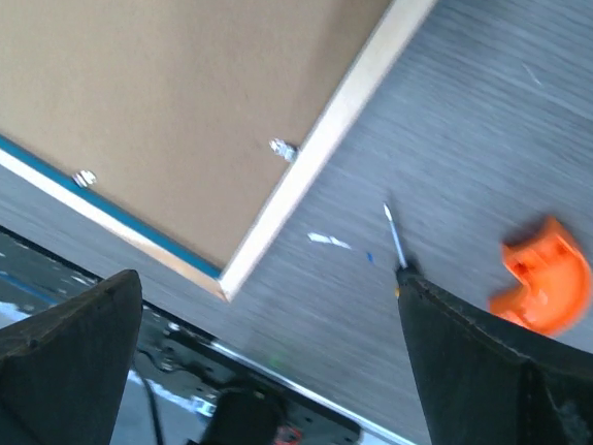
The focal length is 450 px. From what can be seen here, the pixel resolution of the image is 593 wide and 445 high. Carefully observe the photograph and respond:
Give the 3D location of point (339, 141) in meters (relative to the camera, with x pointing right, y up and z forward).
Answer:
(0.024, 0.044, 0.248)

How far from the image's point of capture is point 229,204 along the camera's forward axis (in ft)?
0.971

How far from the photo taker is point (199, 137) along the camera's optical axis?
273 millimetres

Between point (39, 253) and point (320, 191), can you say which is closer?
point (320, 191)

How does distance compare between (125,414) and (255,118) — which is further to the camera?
(125,414)

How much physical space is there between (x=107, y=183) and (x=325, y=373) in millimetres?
229

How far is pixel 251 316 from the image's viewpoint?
1.173 ft

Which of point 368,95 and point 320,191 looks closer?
point 368,95

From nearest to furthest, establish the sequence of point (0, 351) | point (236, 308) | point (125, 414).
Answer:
1. point (0, 351)
2. point (236, 308)
3. point (125, 414)

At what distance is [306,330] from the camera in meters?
0.348

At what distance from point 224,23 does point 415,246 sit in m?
0.166

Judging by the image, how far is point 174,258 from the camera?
12.83 inches

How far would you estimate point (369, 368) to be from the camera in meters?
0.352

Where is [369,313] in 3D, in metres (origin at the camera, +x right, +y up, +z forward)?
(0.051, -0.064, 0.317)

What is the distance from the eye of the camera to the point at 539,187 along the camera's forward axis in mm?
231

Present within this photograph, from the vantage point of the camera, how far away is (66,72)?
0.273 m

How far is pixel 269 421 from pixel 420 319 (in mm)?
298

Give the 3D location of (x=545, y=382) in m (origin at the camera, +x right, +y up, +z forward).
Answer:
(0.038, -0.025, 0.070)

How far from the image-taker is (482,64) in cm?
20.6

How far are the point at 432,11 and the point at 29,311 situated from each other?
463 millimetres

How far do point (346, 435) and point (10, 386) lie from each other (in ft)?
1.241

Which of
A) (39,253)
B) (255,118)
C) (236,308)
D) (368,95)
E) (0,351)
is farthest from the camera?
(39,253)

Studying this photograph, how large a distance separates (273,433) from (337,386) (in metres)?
0.070
